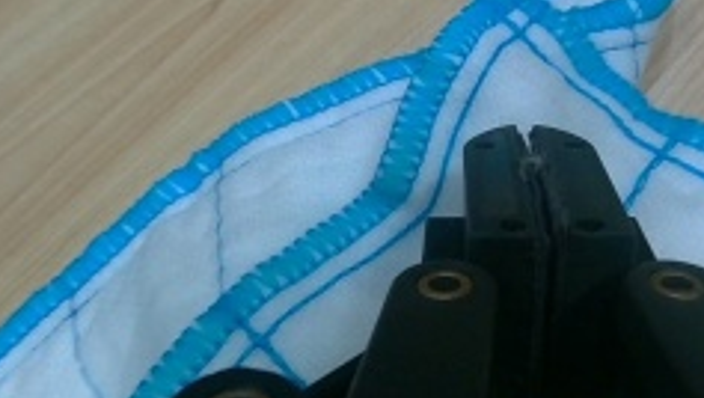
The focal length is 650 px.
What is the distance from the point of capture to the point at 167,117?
0.17 meters

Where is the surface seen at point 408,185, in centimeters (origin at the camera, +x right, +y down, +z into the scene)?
(1.2, -0.3, 13.4)

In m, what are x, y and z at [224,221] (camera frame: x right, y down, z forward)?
(-0.026, 0.005, 0.146)

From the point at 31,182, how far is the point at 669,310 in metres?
0.16

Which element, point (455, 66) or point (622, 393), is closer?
point (622, 393)

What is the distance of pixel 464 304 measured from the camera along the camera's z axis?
70 mm

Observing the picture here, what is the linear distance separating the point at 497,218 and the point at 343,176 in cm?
6.4

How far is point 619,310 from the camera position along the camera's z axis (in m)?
0.07

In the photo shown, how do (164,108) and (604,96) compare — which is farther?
(164,108)

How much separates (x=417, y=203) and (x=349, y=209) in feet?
0.05

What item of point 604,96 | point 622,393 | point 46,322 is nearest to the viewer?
point 622,393

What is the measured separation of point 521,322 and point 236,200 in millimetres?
83

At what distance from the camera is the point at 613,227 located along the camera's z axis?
76 millimetres

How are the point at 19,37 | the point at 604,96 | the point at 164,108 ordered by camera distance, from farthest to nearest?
the point at 19,37
the point at 164,108
the point at 604,96

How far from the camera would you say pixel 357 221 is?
13.3 cm

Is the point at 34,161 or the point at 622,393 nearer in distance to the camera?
the point at 622,393

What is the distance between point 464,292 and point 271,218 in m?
0.08

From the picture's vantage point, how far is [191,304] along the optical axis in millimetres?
135

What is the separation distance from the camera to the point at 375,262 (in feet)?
0.42

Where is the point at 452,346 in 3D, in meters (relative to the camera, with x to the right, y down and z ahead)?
(0.010, 0.015, 0.064)

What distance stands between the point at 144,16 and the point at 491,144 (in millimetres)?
124

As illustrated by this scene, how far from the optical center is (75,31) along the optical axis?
0.20m

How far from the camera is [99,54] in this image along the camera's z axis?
189 millimetres
